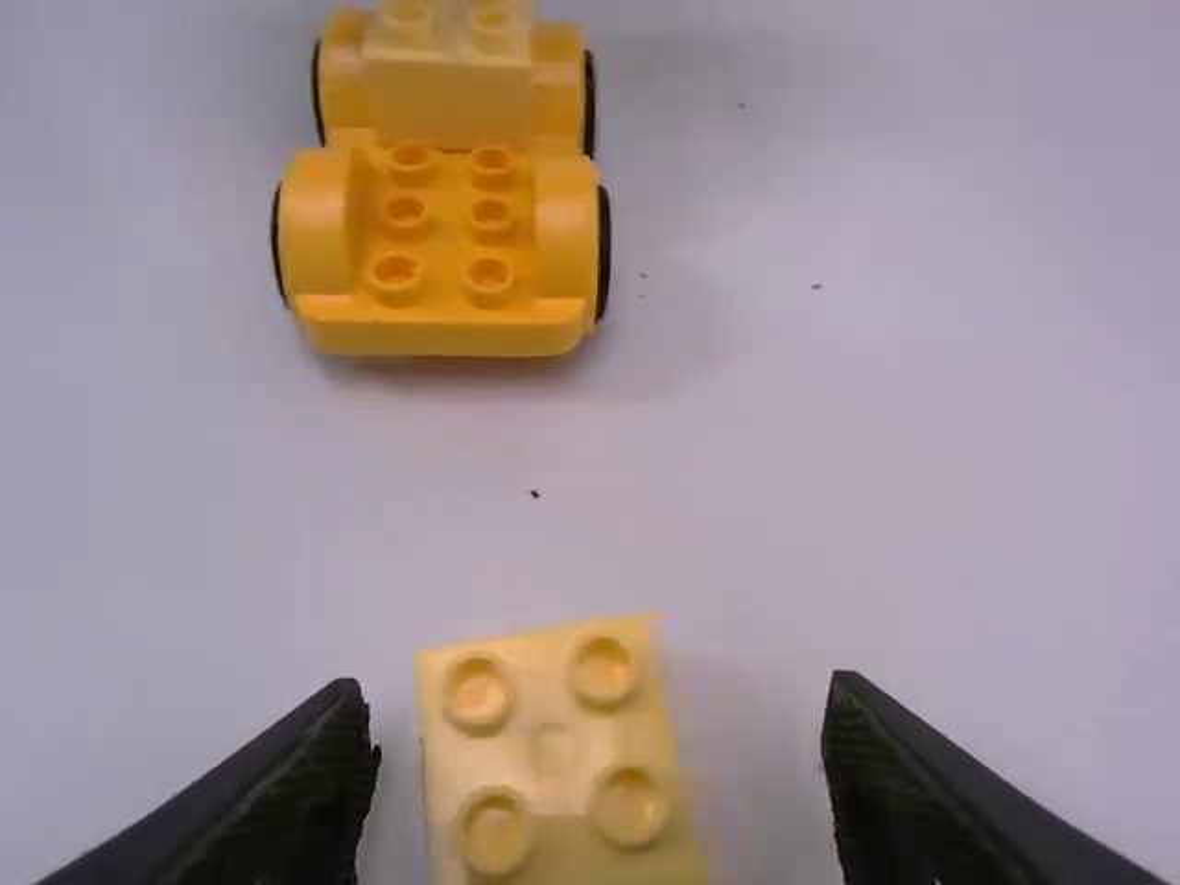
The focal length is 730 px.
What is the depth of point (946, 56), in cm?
22.9
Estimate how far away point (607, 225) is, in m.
0.136
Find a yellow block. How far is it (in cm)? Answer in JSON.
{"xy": [419, 69], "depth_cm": 13.8}
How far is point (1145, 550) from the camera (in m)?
0.139
